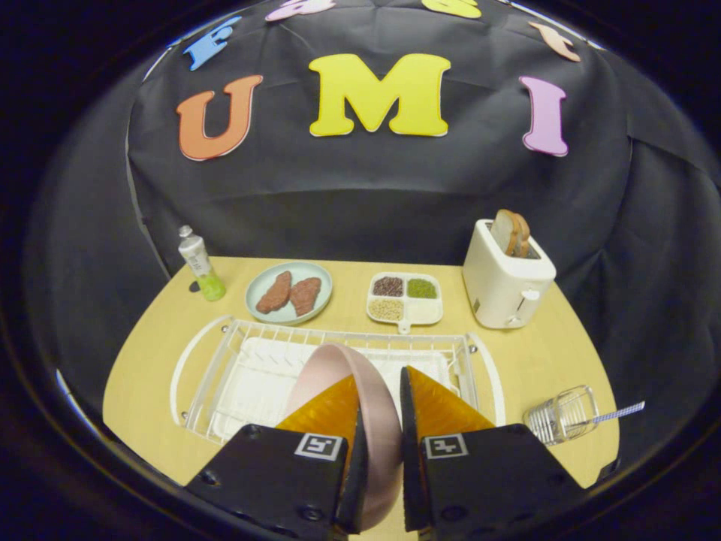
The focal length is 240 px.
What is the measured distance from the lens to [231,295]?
558 mm

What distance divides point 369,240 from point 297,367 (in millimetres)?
444

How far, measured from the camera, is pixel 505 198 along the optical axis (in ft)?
1.840

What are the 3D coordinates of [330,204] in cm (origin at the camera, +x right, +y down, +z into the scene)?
(-8.1, -20.1, 61.7)

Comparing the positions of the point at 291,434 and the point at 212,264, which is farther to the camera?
the point at 212,264

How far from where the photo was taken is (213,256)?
731 millimetres

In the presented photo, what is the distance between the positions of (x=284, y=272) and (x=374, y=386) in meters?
0.530

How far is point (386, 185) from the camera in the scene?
576 mm

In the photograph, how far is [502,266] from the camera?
351mm

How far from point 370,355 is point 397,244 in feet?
1.321

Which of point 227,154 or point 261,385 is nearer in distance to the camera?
point 261,385

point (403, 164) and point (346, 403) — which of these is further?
point (403, 164)

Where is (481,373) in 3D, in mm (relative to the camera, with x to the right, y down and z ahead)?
(201, 201, 340)

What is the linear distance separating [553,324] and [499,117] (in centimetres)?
60.4

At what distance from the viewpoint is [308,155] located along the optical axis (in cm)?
53.3

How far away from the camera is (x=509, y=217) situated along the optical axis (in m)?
0.385

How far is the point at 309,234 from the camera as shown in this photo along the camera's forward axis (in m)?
0.679

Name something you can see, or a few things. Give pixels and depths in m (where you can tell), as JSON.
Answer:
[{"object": "white wire dish rack", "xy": [216, 376]}, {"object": "light wooden table", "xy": [554, 353], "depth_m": 0.341}, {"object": "small bottle", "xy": [201, 265], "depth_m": 0.452}, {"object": "pale blue-green plate", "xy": [261, 282], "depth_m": 0.574}, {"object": "spoon", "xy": [619, 412]}, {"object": "pink plate", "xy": [329, 372]}]
